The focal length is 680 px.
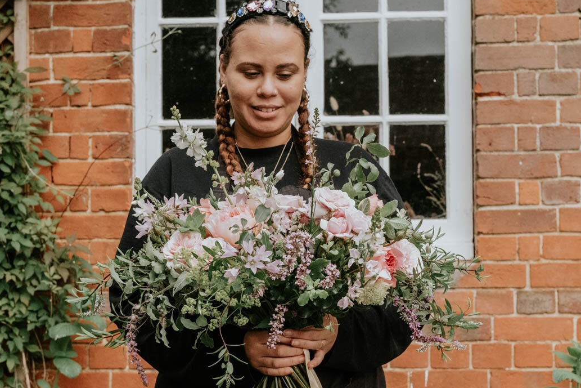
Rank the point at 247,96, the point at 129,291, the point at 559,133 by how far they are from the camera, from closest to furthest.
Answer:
1. the point at 129,291
2. the point at 247,96
3. the point at 559,133

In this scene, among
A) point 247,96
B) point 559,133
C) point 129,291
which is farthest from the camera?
point 559,133

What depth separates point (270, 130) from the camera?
1724mm

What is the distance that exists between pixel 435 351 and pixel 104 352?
57.1 inches

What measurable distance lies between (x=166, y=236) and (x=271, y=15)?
654mm

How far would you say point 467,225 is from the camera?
3.11m

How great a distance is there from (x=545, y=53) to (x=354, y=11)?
88 cm

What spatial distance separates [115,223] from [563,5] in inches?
85.5

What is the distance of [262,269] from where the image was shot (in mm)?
1275

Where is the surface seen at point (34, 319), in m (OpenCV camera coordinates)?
(-1.10, 0.54, 2.92)

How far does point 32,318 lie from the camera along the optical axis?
2.92 m

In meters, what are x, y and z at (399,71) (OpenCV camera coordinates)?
(0.51, -0.57, 3.21)

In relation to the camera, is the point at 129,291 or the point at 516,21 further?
the point at 516,21

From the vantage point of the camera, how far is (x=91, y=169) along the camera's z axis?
9.95 ft

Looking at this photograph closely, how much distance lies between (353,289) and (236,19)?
0.81 metres

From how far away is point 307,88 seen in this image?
3.20 m

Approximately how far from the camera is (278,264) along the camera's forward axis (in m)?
1.28

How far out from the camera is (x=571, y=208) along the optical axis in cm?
295

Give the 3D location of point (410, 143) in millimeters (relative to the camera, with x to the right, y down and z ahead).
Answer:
(555, -234, 3179)

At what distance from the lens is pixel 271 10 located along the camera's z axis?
1.73m

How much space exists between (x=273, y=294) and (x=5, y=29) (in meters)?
2.33

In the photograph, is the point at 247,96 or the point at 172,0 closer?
the point at 247,96
